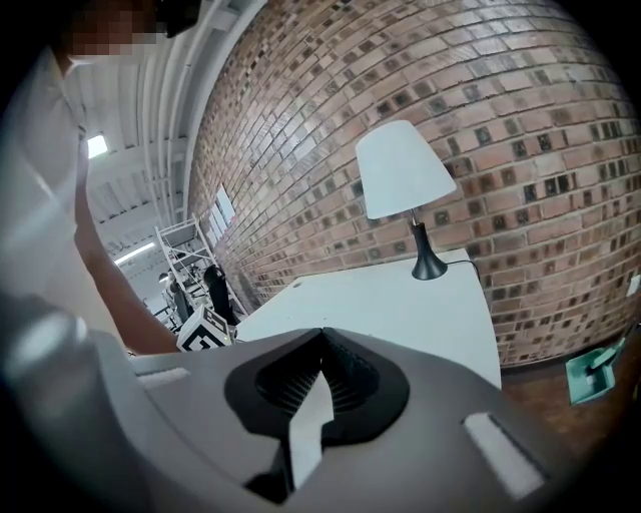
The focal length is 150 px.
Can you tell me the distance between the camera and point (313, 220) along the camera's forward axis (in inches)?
25.97

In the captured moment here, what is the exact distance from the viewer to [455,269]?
30.6 cm

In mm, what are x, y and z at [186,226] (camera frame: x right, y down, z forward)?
(-2098, -432, 1864)

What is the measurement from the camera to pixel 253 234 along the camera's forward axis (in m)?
1.033

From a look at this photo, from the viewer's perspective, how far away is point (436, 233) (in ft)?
1.304

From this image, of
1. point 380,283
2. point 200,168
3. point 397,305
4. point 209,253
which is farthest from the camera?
point 209,253

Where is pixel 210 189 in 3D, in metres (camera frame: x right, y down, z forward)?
(-1.090, -0.639, 1.221)

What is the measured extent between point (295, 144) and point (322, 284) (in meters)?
0.604

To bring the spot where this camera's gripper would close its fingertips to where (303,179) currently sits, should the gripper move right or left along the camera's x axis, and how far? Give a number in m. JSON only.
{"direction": "left", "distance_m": 0.067}

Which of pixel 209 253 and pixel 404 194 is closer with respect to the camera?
pixel 404 194

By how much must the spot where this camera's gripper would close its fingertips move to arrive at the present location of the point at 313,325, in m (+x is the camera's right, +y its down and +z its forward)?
(-0.013, 0.138, 0.279)

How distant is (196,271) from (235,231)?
1.548 m

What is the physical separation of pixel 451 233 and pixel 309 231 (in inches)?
22.00

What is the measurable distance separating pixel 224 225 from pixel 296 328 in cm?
136.1

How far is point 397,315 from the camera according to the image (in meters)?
0.284

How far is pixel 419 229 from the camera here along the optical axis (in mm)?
329

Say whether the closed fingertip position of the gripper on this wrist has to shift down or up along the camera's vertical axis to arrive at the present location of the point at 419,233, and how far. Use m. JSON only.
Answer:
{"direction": "up", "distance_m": 0.104}

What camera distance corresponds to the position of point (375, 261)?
0.568 m

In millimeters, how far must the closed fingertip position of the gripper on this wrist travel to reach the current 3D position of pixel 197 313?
224

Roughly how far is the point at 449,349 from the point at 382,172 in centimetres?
32.3

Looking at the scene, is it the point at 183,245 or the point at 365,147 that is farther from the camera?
the point at 183,245

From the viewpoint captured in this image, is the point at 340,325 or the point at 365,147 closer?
the point at 365,147

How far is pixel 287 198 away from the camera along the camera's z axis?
0.693 meters

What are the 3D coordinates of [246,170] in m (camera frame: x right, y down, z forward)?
(-0.451, -0.508, 0.788)

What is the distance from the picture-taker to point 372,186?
294 mm

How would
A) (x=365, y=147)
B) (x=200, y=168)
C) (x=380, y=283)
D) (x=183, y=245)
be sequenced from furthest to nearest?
(x=183, y=245) → (x=200, y=168) → (x=380, y=283) → (x=365, y=147)

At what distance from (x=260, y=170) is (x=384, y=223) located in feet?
2.246
